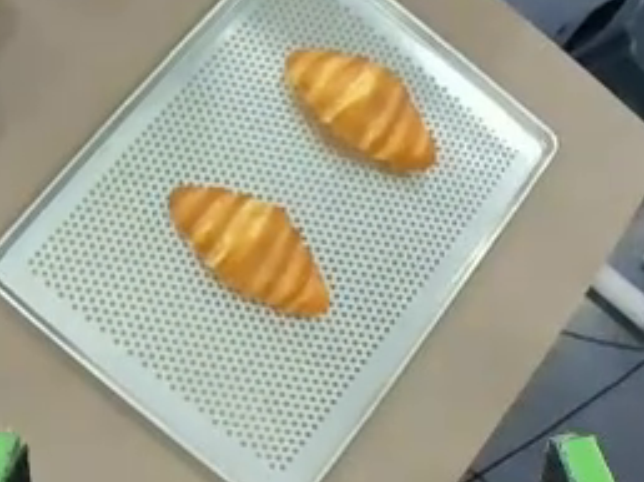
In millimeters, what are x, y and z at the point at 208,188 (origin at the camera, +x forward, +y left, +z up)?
(689, 87, 40)

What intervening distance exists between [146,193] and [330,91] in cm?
16.9

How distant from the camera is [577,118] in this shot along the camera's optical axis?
2.640ft

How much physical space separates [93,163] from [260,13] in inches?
7.64

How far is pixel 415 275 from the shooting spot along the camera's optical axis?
29.17 inches

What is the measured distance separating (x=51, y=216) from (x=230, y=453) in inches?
9.15

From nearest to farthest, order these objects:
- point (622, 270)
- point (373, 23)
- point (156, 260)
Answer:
point (156, 260), point (373, 23), point (622, 270)

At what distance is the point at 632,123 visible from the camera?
0.82 meters

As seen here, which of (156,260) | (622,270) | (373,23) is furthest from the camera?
(622,270)

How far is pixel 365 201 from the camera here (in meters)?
0.74

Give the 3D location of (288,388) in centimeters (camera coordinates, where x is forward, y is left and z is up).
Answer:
(70.2, 2.6, -11.6)

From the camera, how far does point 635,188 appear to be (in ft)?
2.64

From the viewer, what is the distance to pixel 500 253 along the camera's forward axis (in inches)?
29.99

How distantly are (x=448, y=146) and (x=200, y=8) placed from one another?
24.3cm

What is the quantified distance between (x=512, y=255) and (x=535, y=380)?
39.03 inches

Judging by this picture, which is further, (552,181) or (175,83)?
(552,181)

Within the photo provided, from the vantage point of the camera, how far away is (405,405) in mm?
721

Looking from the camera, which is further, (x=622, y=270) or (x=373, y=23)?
(x=622, y=270)

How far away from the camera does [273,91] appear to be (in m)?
0.74

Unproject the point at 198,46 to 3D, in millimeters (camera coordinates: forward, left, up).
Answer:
(738, 103, 163)

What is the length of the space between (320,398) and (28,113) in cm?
32.8

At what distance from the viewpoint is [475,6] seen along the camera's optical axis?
0.80 meters

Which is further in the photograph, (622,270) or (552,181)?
(622,270)
